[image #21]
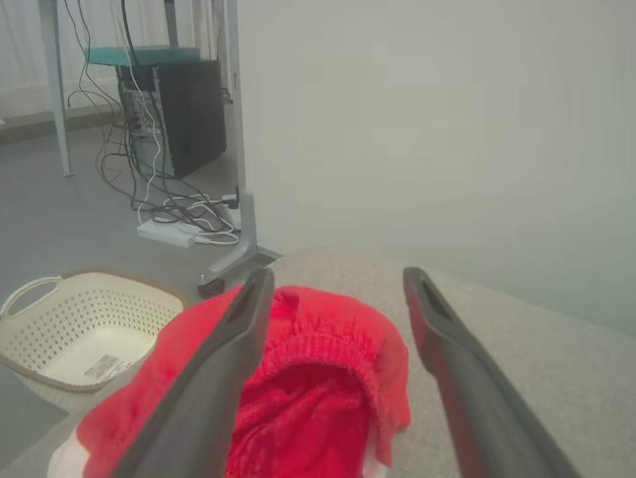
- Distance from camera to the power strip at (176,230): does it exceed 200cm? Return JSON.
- {"result": false}
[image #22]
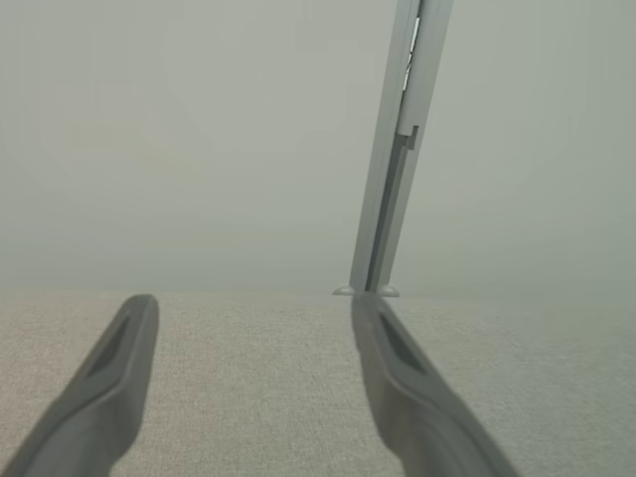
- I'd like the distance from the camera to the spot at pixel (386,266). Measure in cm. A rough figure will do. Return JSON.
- {"result_cm": 81}
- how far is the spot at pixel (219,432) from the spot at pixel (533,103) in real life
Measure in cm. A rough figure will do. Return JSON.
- {"result_cm": 67}
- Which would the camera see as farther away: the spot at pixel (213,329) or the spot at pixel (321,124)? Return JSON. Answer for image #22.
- {"result": "spot at pixel (321,124)"}
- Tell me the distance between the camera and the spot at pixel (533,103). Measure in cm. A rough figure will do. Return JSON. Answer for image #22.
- {"result_cm": 75}
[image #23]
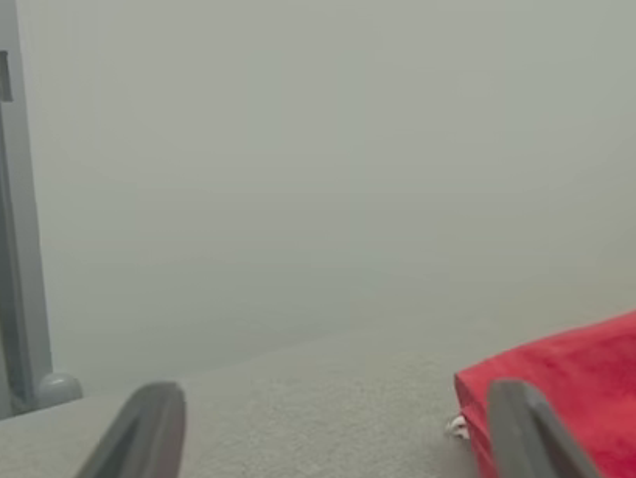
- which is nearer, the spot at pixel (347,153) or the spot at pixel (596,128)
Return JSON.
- {"result": "spot at pixel (347,153)"}
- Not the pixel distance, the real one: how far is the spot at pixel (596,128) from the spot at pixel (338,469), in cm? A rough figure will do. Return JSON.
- {"result_cm": 76}
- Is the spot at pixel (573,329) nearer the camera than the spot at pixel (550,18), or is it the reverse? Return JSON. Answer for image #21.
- {"result": "spot at pixel (573,329)"}
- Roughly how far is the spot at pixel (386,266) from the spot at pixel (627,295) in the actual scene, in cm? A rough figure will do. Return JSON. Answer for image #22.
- {"result_cm": 44}
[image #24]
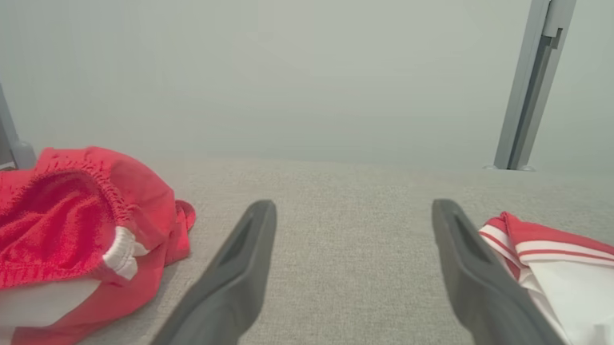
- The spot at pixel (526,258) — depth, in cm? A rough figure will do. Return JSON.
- {"result_cm": 23}
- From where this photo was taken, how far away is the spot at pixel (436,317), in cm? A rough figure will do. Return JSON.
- {"result_cm": 24}
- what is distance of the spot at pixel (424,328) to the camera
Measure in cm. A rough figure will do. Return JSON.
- {"result_cm": 23}
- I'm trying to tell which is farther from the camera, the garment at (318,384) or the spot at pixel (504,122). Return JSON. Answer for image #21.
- {"result": "spot at pixel (504,122)"}
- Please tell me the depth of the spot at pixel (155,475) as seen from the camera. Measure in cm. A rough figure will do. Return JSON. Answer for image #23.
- {"result_cm": 8}
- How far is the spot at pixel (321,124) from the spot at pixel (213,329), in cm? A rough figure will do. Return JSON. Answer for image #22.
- {"result_cm": 40}
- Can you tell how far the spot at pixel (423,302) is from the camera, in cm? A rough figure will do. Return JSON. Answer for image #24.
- {"result_cm": 25}
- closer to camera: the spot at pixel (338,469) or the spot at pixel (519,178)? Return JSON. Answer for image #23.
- {"result": "spot at pixel (338,469)"}
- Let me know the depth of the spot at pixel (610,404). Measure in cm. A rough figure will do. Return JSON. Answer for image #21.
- {"result_cm": 21}
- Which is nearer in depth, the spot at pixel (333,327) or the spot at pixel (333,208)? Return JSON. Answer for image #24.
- {"result": "spot at pixel (333,327)"}
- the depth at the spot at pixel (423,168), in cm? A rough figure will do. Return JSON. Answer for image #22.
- {"result_cm": 76}
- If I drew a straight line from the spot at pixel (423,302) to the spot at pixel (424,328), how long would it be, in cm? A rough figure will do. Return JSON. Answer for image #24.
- {"result_cm": 2}
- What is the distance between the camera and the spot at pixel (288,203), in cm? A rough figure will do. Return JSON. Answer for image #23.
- {"result_cm": 73}
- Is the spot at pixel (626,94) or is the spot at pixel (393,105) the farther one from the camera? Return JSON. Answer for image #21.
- {"result": "spot at pixel (393,105)"}
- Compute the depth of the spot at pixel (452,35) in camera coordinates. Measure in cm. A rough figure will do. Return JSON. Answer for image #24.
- {"result_cm": 63}
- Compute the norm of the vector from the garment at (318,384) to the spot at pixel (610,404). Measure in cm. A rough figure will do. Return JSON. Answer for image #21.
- {"result_cm": 23}
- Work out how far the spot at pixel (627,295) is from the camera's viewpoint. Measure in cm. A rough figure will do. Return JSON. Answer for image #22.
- {"result_cm": 89}
